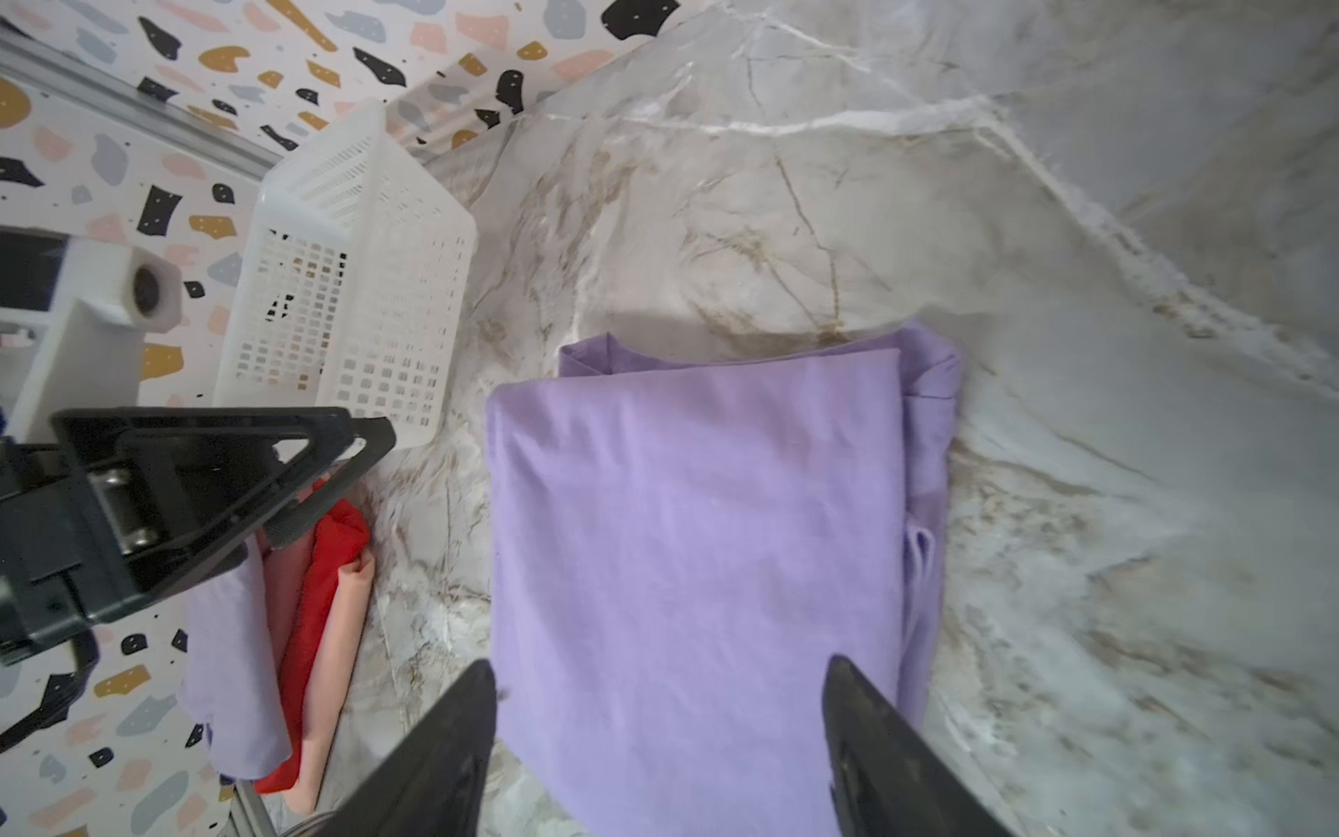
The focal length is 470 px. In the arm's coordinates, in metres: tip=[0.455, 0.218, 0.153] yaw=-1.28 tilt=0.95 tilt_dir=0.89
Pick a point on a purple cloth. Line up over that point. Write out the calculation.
Purple cloth: at (718, 507)
Spot straight below the gripper: (833, 620)
Error right in the image ≈ -0.039 m
Error up in the image ≈ 0.041 m
Image right, in the arm's axes = (cos(yaw), sin(yaw)) = (cos(-1.28), sin(-1.28)) = (0.287, -0.958)
Image up, in the arm's axes = (-sin(yaw), cos(yaw)) = (0.958, 0.287)
Move = error right * image right + error up * image up = -0.039 * (0.287, -0.958) + 0.041 * (0.958, 0.287) = (0.028, 0.049) m
New position = tip + move = (0.455, 0.218) + (0.028, 0.049) = (0.483, 0.267) m
Distance to move = sqrt(0.028^2 + 0.049^2) = 0.056 m
Lined up before moving (within 0.02 m)? 0.056 >= 0.02, so no
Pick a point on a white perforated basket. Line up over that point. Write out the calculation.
White perforated basket: at (360, 248)
Spot straight below the gripper: (833, 620)
Error right in the image ≈ -0.259 m
Error up in the image ≈ 0.207 m
Image right, in the arm's axes = (cos(yaw), sin(yaw)) = (cos(-1.28), sin(-1.28)) = (0.287, -0.958)
Image up, in the arm's axes = (-sin(yaw), cos(yaw)) = (0.958, 0.287)
Move = error right * image right + error up * image up = -0.259 * (0.287, -0.958) + 0.207 * (0.958, 0.287) = (0.124, 0.308) m
New position = tip + move = (0.455, 0.218) + (0.124, 0.308) = (0.579, 0.526) m
Distance to move = sqrt(0.124^2 + 0.308^2) = 0.332 m
Lined up before moving (within 0.02 m)? 0.332 >= 0.02, so no
